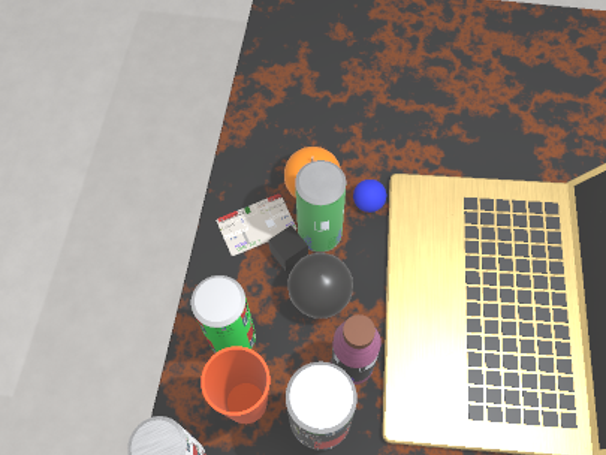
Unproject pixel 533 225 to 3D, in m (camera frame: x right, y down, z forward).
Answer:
(0.272, -0.003, 0.831)

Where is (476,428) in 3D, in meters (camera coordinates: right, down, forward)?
(0.181, 0.210, 0.736)

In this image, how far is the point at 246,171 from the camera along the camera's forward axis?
2.897 feet

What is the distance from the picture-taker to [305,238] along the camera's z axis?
2.651 feet

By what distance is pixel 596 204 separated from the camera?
2.642 ft

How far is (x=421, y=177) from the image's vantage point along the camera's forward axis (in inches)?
33.91

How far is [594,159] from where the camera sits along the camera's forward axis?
2.892 ft

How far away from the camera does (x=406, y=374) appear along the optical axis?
0.760m

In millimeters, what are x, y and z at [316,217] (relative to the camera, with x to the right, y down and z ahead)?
(14, -10, 744)

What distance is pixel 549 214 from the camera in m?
0.837

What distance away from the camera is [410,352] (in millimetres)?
771

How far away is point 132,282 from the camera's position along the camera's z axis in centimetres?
176.2
